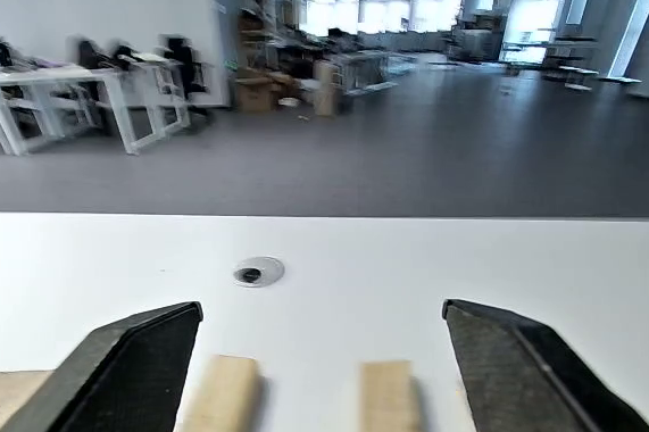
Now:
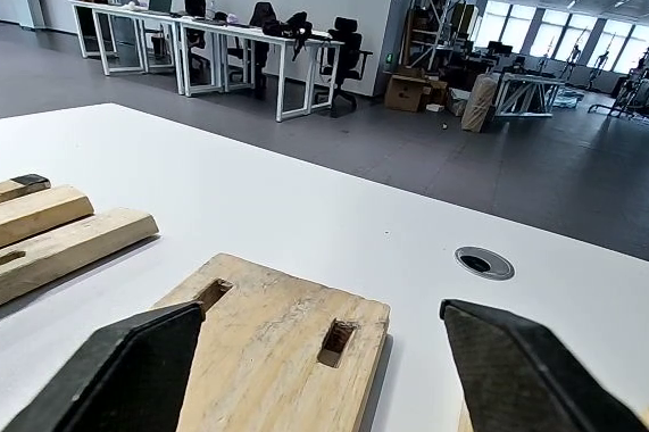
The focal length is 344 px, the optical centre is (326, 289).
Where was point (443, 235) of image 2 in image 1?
[223, 254]
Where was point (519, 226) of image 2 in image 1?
[305, 220]
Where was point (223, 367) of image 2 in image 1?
out of view
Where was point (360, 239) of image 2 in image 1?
[129, 288]
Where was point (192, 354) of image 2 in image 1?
on the gripper
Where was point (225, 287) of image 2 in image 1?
out of view
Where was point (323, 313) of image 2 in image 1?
hidden
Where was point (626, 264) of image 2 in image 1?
[395, 227]
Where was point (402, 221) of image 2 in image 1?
[183, 251]
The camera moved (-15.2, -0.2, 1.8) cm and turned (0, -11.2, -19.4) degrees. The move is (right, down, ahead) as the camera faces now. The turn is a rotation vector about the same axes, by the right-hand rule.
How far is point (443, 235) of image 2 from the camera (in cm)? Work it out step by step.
Same point in image 1: (223, 254)
Lens distortion: small
Corrected for the turn = (223, 254) rotated by (0, 11.2, 19.4) degrees = (308, 235)
Disparity in x = 308 - 443 = -135 px
Pixels from centre = 308 - 326 = -18 px
Depth = (focal length * move right - pixels from centre * move ahead) / disparity = (344 * (-15.2) - (-18) * 1.8) / (-135) = (-5228.8 - (-32.4)) / (-135) = -5196.4 / (-135) = 38.5 cm
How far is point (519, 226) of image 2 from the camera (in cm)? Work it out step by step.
Same point in image 1: (305, 220)
Lens distortion: small
Corrected for the turn = (305, 220) rotated by (0, 11.2, 19.4) degrees = (396, 227)
Disparity in x = 396 - 519 = -123 px
Pixels from centre = 396 - 326 = 70 px
Depth = (focal length * move right - pixels from centre * move ahead) / disparity = (344 * (-15.2) - 70 * 1.8) / (-123) = (-5228.8 - 126) / (-123) = -5354.8 / (-123) = 43.5 cm
